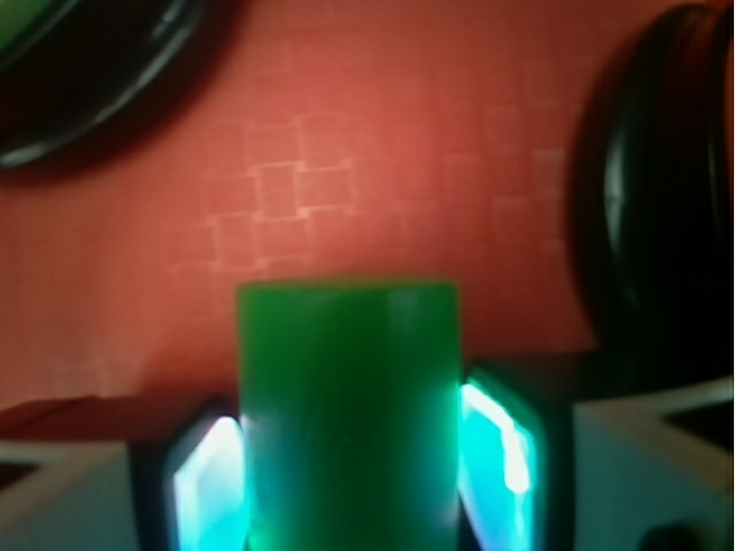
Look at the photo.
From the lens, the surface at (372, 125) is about 2.8 inches away.
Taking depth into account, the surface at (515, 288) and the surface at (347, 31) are 2.3 inches apart.
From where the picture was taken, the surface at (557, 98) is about 2.7 inches away.
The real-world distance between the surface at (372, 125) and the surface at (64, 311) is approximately 2.8 inches.
